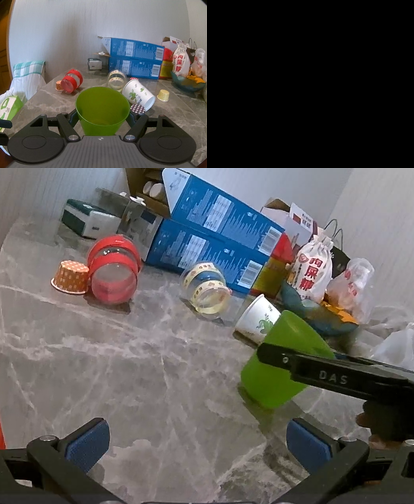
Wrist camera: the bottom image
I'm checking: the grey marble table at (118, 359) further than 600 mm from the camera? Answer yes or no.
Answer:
No
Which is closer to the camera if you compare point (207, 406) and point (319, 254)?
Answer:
Point (207, 406) is nearer.
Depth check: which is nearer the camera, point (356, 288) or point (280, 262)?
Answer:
Point (356, 288) is closest.
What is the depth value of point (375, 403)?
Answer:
That's 188 mm.
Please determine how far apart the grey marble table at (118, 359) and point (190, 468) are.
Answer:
Approximately 121 mm.
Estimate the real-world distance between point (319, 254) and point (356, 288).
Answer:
roughly 130 mm
